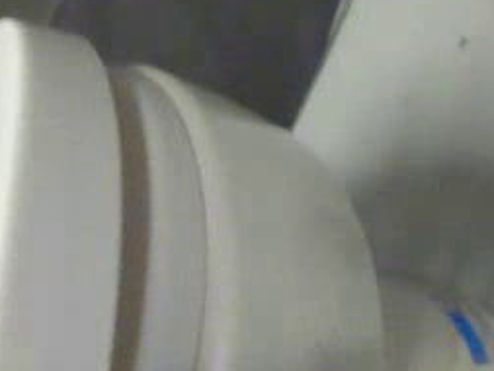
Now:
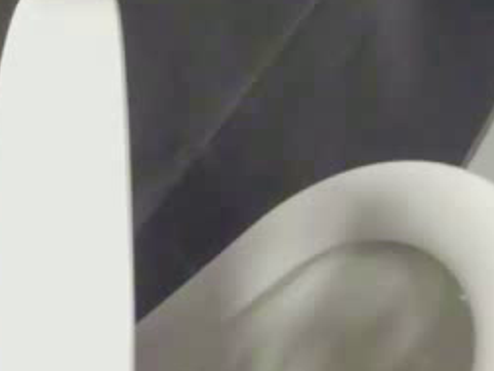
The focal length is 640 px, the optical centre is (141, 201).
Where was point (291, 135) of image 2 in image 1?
[127, 38]
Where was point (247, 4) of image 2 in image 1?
out of view
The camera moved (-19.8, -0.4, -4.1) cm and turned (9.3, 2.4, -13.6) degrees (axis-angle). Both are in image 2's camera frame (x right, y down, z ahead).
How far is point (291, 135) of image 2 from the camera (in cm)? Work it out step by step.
In image 1: (127, 38)
Lens distortion: too large to triangulate
Estimated depth ≈ 78.5 cm
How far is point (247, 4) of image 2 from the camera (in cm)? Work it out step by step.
In image 1: out of view, so can't triangulate
Estimated depth ≈ 73.7 cm
